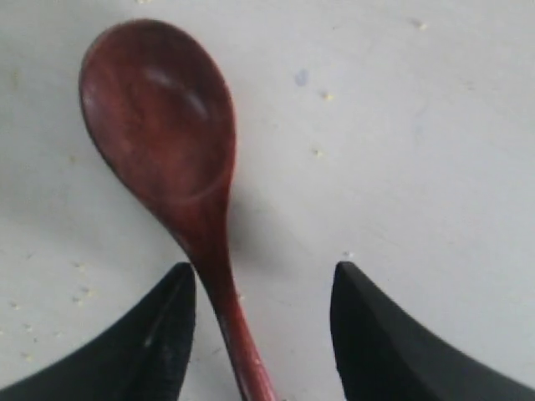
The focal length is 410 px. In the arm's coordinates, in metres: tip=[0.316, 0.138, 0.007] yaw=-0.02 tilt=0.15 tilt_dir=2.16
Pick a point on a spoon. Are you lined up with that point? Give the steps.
Spoon: pixel (159, 113)
Spot straight below the gripper: (267, 270)
Error right in the picture ≈ -0.029 m
Error up in the picture ≈ 0.050 m
Picture right, in the arm's axes = (cos(yaw), sin(yaw)) = (cos(-0.02), sin(-0.02)) = (1.000, -0.020)
Picture up, in the arm's axes = (-sin(yaw), cos(yaw)) = (0.020, 1.000)
Move = error right × picture right + error up × picture up = -0.029 × (1.000, -0.020) + 0.050 × (0.020, 1.000) = (-0.028, 0.051) m
New position = tip + move = (0.316, 0.138) + (-0.028, 0.051) = (0.288, 0.189) m
Length of the move = √((-0.028)² + 0.051²) = 0.058 m
Lined up (within 0.02 m)? 0.058 ≥ 0.02, so no
